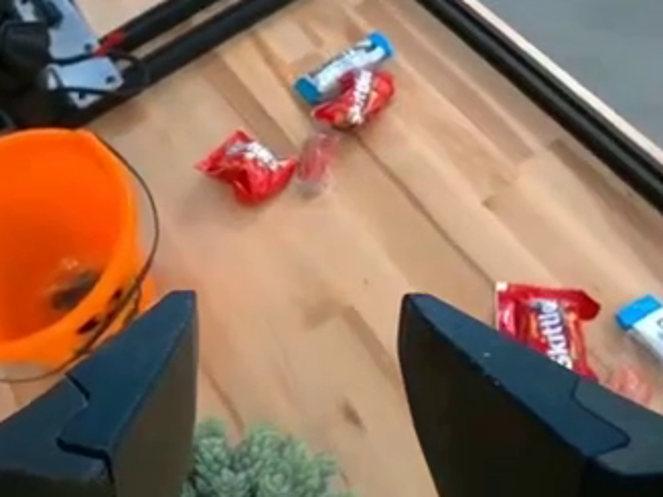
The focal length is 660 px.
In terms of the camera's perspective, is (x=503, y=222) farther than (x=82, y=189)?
Yes

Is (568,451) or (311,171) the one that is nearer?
(568,451)

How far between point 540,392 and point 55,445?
51 mm

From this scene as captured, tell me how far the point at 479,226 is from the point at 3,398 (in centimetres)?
39.8

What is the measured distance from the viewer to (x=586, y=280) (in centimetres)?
50.3

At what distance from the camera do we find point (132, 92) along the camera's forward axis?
613mm

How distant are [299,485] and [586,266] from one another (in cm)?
27.8

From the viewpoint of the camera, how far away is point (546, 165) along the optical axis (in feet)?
1.79

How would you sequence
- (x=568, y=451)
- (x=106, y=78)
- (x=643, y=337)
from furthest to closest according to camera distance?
(x=106, y=78) → (x=643, y=337) → (x=568, y=451)

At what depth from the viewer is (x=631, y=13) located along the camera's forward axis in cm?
169.0

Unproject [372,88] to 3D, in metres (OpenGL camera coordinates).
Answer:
(0.033, 0.137, -0.566)

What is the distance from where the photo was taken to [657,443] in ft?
0.22

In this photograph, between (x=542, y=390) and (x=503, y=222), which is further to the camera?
(x=503, y=222)

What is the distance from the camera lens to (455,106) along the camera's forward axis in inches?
22.87

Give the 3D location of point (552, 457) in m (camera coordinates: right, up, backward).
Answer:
(0.022, -0.021, -0.070)

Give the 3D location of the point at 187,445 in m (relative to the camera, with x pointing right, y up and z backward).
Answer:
(-0.020, -0.027, -0.089)

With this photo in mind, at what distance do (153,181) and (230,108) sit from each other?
10.0cm

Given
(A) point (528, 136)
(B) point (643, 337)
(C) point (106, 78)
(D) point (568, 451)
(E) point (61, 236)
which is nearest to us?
(D) point (568, 451)

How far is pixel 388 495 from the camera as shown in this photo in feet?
1.48

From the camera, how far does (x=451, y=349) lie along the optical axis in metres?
0.09

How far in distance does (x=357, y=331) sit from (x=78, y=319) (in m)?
0.21

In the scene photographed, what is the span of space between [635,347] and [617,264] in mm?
63

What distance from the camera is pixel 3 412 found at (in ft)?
1.63
